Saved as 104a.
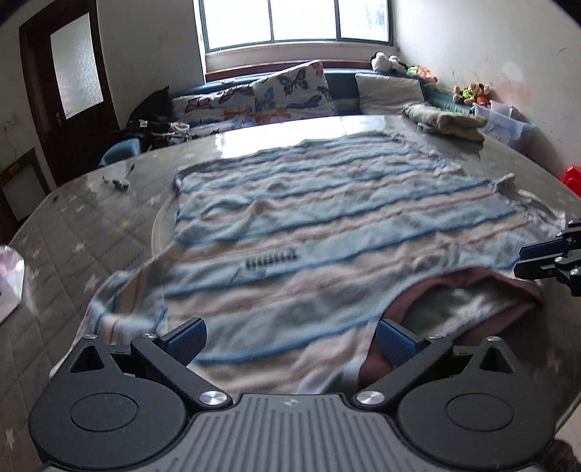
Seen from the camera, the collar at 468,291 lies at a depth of 17.8 centimeters.
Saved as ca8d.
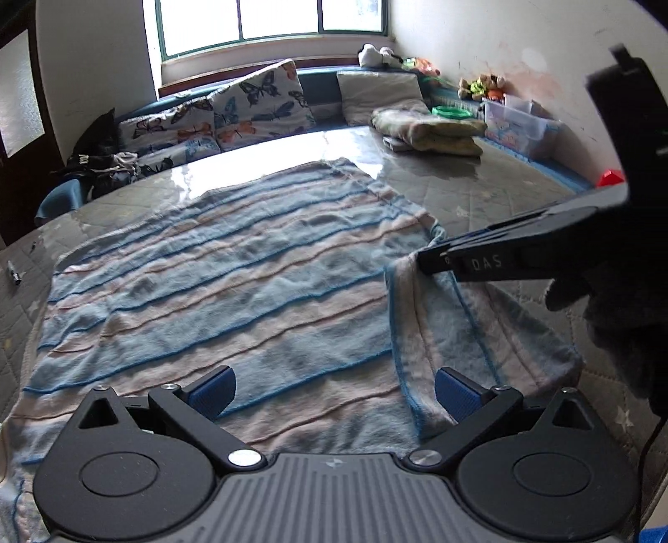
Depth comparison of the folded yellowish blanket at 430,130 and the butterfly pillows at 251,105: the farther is the butterfly pillows.
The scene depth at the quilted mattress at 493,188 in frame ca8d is 35.8 centimeters.
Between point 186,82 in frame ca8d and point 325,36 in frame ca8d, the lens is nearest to point 186,82 in frame ca8d.
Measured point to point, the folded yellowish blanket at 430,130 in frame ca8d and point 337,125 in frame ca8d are 145.2 centimeters apart.
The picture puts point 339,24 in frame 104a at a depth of 201.3 centimeters.
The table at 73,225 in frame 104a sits 32.4 centimeters from the camera.
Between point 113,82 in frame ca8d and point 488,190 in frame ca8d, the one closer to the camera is point 488,190 in frame ca8d.
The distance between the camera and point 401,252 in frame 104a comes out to 21.6 centimeters.
